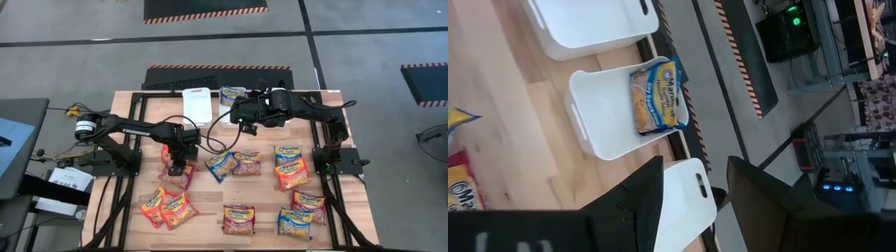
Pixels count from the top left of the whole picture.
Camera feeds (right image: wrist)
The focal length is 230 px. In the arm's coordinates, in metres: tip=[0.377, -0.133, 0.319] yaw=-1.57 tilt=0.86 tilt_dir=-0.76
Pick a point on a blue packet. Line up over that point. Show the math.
Blue packet: at (657, 94)
Going straight down, the gripper lands at: (554, 174)
Gap right in the picture ~ 0.138 m
Gap up in the picture ~ 0.142 m
Picture right, in the arm's axes = (cos(yaw), sin(yaw)) = (cos(-1.57), sin(-1.57)) = (0.001, -1.000)
Picture up, in the arm's axes = (-sin(yaw), cos(yaw)) = (1.000, 0.001)
Move = gap right * picture right + gap up * picture up = 0.138 * (0.001, -1.000) + 0.142 * (1.000, 0.001) = (0.142, -0.138) m
New position = tip + move = (0.377, -0.133) + (0.142, -0.138) = (0.519, -0.271) m
Distance to move = sqrt(0.142**2 + (-0.138)**2) = 0.198 m
Lined up already (within 0.02 m)? 0.198 >= 0.02, so no
